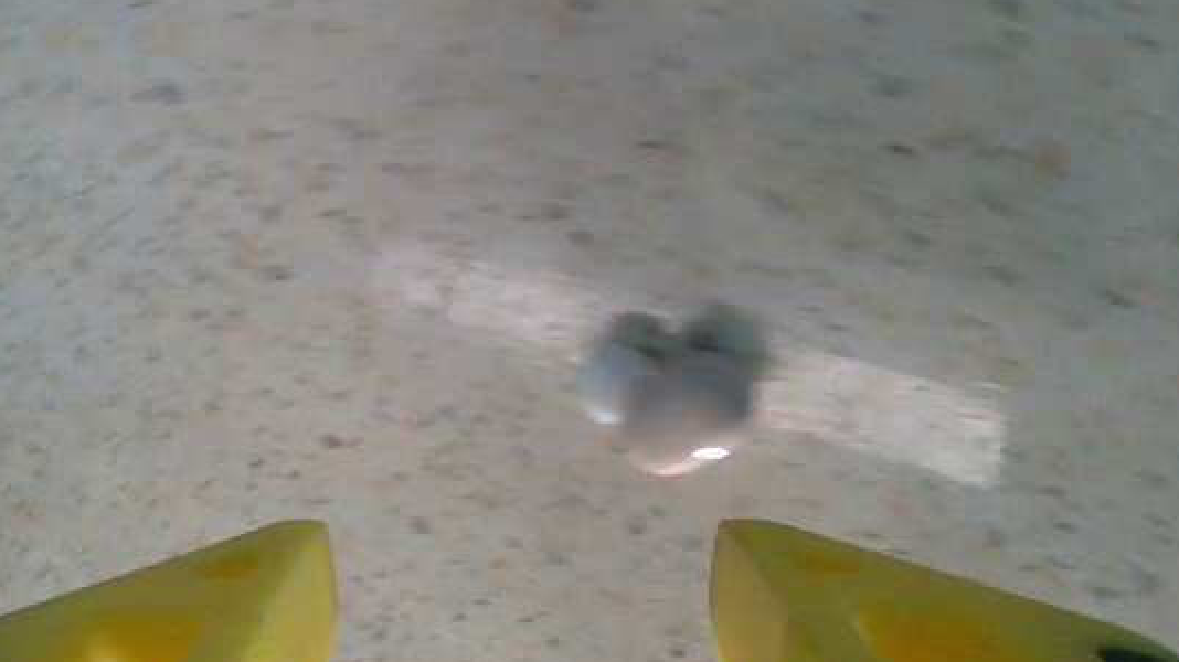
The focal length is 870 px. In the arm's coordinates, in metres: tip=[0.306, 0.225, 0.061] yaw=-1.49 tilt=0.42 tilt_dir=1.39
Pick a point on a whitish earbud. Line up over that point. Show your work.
Whitish earbud: pixel (681, 378)
Where the gripper would land: (642, 364)
Offset right in the picture ≈ 0.006 m
Offset up in the picture ≈ 0.000 m
Picture right, in the arm's axes = (cos(yaw), sin(yaw)) = (cos(-1.49), sin(-1.49)) = (0.081, -0.997)
Picture up, in the arm's axes = (-sin(yaw), cos(yaw)) = (0.997, 0.081)
Move = offset right · picture right + offset up · picture up = 0.006 · (0.081, -0.997) + 0.000 · (0.997, 0.081) = (0.000, -0.006) m
Target = tip + move = (0.306, 0.225) + (0.000, -0.006) = (0.306, 0.219) m
Length of the move = √(0.000² + (-0.006)²) = 0.006 m
Already lined up (within 0.02 m)? 0.006 < 0.02, so yes
